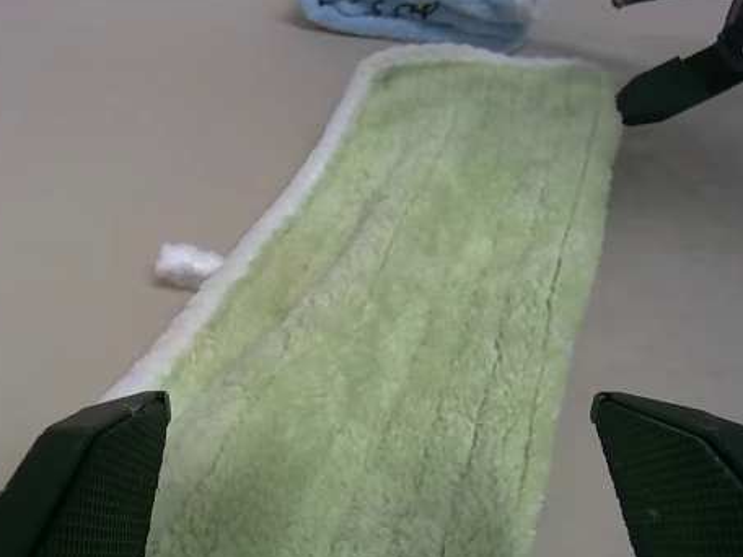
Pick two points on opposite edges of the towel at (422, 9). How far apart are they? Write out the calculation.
Real size ≈ 14.6 cm
Edge pixels: (303, 9), (538, 9)
Size in pixels = 538 − 303 = 235 px
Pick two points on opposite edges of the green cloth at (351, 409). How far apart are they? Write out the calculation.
Real size ≈ 10.5 cm
Edge pixels: (170, 369), (549, 453)
Size in pixels = √((549 − 170)² + (453 − 369)²) = 388 px
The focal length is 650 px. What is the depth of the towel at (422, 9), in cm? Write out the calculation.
Distance = focal length × real size ÷ size in pixels = 650 × 14.6 ÷ 235 = 40.4 cm
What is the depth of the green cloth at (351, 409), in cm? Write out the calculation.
Distance = focal length × real size ÷ size in pixels = 650 × 10.5 ÷ 388 = 17.6 cm
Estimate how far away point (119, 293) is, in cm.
21.7
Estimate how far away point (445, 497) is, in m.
0.155
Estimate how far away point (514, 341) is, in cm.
19.8
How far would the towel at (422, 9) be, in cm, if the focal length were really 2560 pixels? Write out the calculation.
Distance = focal length × real size ÷ size in pixels = 2560 × 14.6 ÷ 235 = 159.0 cm
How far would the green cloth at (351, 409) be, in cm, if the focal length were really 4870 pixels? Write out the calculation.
Distance = focal length × real size ÷ size in pixels = 4870 × 10.5 ÷ 388 = 131.8 cm
